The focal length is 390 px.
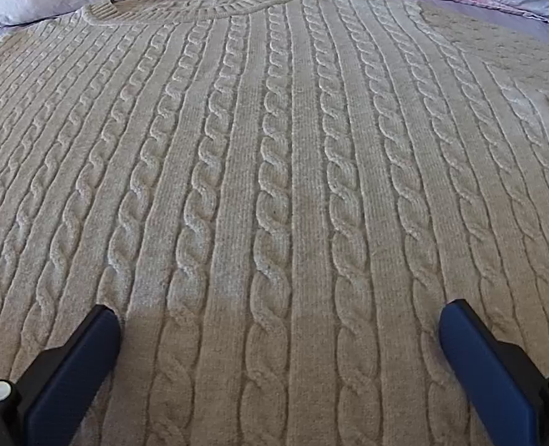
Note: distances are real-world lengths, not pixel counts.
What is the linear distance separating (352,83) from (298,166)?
7.8 cm

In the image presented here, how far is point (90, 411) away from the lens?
0.098m

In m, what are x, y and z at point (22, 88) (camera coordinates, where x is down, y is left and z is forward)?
(-0.097, 0.188, 0.229)

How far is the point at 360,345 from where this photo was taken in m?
0.111

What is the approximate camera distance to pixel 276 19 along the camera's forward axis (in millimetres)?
276

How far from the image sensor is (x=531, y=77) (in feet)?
0.718

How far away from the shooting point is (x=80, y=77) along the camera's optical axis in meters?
0.229

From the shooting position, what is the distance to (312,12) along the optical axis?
0.282 meters

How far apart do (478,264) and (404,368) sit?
0.166 ft

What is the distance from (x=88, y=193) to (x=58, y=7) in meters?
0.345

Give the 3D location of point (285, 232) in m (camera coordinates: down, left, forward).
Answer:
(0.004, -0.004, 0.139)

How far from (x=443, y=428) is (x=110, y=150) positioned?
0.590 ft

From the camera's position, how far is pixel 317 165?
16.2cm

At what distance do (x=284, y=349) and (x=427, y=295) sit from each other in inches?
2.00

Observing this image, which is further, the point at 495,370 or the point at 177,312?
the point at 177,312

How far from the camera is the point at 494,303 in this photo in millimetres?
116

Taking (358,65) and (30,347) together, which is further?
(358,65)

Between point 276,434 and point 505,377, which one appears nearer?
point 505,377

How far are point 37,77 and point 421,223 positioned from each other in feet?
0.918

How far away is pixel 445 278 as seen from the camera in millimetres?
125

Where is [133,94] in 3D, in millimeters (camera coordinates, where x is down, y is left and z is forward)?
(-75, 83, 207)

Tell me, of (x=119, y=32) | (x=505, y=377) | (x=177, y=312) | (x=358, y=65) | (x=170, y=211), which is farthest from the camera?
(x=119, y=32)

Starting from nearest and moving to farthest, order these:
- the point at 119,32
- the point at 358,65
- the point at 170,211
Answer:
the point at 170,211 < the point at 358,65 < the point at 119,32
